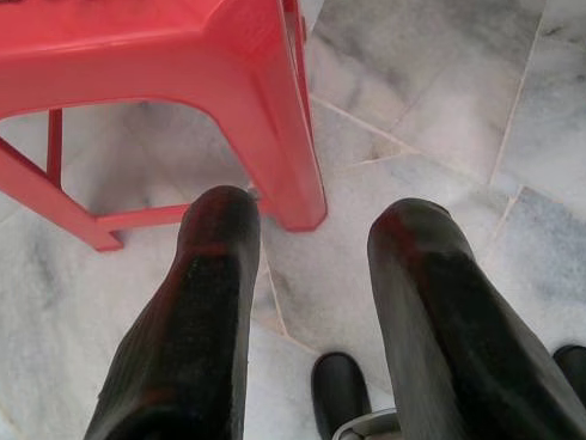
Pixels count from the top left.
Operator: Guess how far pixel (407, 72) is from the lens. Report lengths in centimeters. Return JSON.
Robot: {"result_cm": 71.3}
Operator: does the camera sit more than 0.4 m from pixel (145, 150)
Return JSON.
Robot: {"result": true}
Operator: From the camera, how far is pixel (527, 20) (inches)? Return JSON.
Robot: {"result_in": 28.3}
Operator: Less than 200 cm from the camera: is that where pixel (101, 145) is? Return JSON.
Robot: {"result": true}
